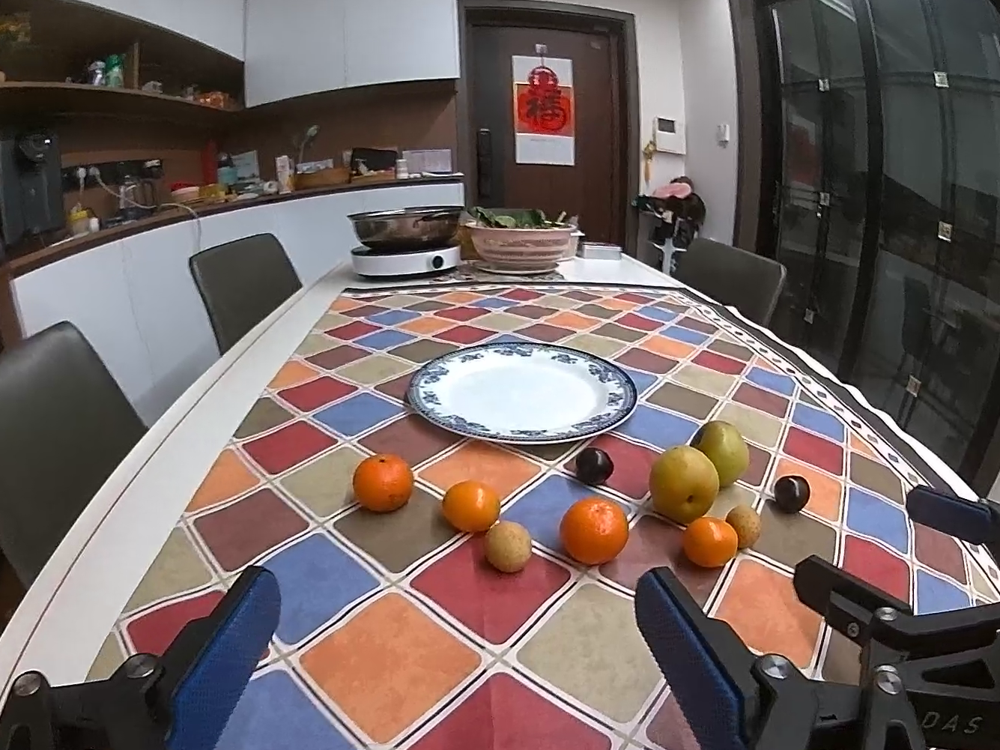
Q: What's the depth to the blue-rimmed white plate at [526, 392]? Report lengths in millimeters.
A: 442
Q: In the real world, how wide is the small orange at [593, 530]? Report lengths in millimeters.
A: 38
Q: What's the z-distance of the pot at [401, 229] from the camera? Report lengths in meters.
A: 0.884
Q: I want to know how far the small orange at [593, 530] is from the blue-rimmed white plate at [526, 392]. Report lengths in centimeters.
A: 22.5
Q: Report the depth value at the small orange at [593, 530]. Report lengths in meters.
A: 0.240
